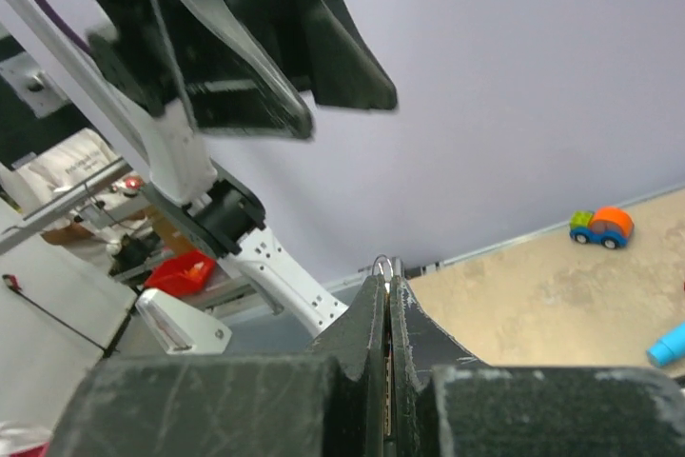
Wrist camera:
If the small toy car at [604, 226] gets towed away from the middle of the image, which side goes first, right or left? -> right
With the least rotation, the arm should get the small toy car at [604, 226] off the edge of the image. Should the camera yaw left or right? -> left
